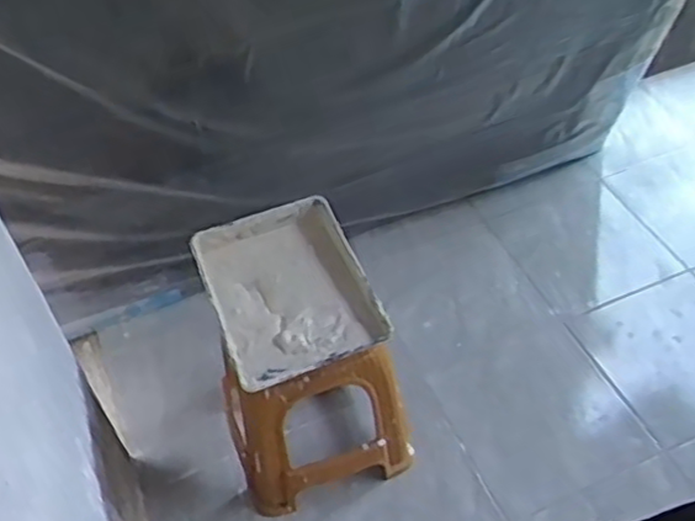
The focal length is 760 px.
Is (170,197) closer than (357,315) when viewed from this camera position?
No

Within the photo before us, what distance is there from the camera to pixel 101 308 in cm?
179.9

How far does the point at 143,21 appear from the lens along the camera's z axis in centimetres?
123.6

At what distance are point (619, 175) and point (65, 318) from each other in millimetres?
1586

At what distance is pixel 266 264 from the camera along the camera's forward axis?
56.71 inches

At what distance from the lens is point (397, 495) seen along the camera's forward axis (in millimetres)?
1661

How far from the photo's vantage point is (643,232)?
217.6 cm

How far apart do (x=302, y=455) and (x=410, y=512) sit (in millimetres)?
305

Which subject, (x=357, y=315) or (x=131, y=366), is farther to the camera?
(x=131, y=366)

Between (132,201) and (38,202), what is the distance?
0.587ft

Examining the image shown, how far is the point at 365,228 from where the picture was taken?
214.3 cm

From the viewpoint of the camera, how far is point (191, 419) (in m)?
1.803

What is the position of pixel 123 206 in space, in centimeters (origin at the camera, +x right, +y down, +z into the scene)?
(-46.0, -11.1, 156.1)

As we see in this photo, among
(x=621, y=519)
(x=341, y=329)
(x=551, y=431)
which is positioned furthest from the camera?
(x=551, y=431)

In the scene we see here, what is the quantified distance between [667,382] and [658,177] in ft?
2.283

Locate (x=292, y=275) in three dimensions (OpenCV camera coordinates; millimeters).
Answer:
(-104, 28, 1434)

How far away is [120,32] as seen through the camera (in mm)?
1235

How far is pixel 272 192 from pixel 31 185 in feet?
2.088

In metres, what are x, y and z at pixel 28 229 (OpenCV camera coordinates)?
(-0.637, -0.062, 1.518)

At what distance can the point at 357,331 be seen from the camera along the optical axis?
1335 mm

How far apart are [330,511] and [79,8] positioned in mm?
1094

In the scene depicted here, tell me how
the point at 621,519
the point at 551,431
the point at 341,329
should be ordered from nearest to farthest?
the point at 341,329, the point at 621,519, the point at 551,431
